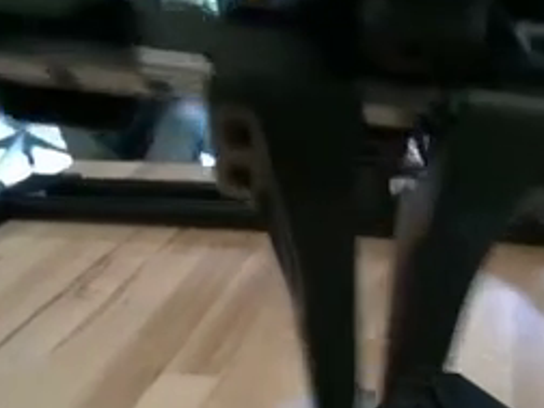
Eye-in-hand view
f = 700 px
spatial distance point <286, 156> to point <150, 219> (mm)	562
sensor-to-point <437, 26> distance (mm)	142
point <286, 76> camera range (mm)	135
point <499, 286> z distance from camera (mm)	512
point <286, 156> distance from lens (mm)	135
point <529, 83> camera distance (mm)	150
